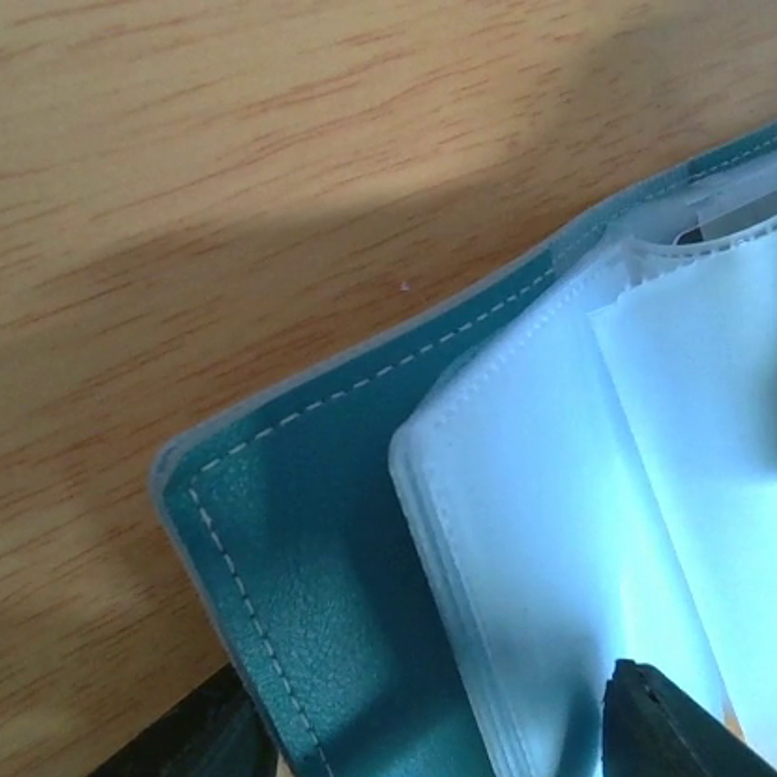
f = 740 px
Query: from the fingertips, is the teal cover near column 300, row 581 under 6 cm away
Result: Yes
